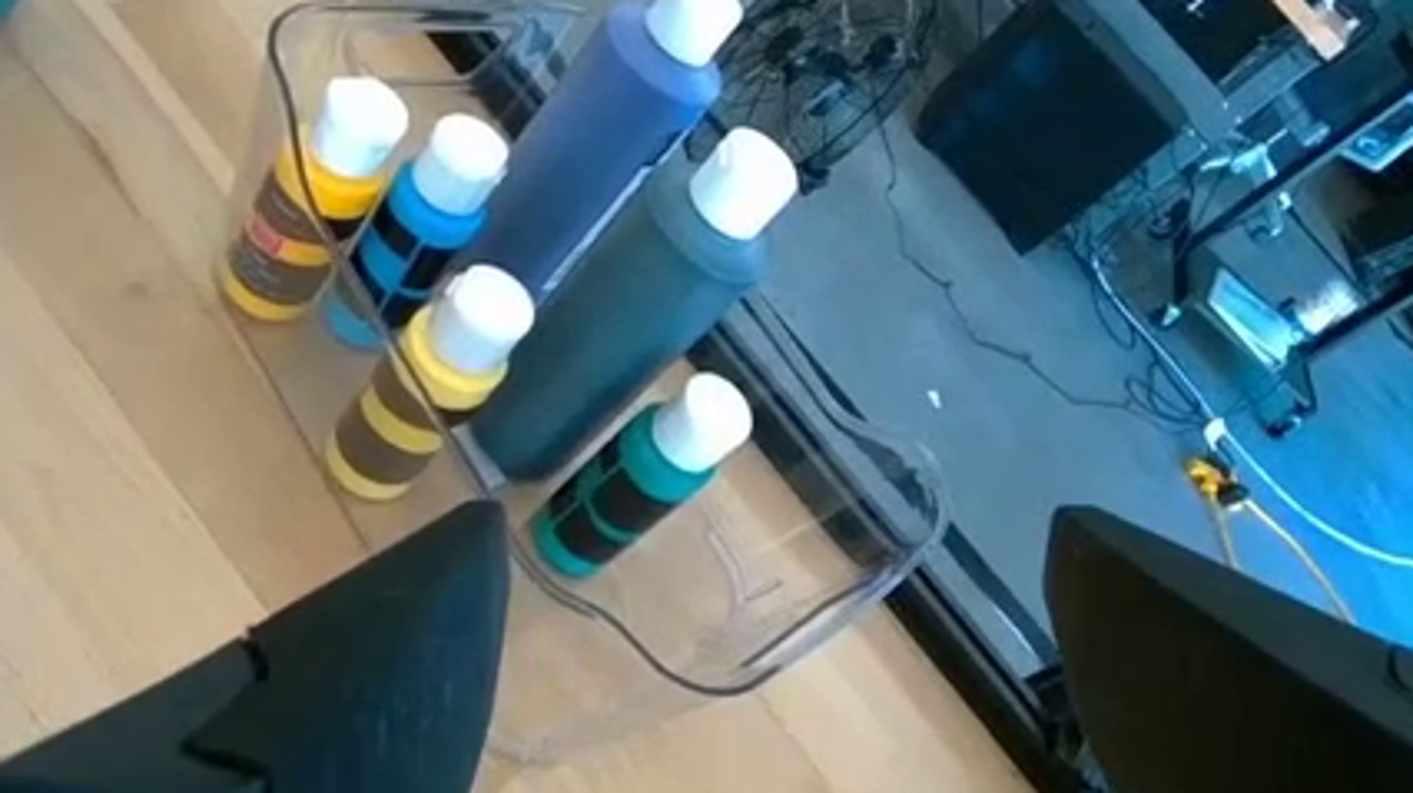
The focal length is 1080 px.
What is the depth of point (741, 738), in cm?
41.6
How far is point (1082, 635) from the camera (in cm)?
9.8
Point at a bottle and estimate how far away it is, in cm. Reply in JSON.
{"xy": [674, 263], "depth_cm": 33.7}
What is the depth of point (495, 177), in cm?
35.9
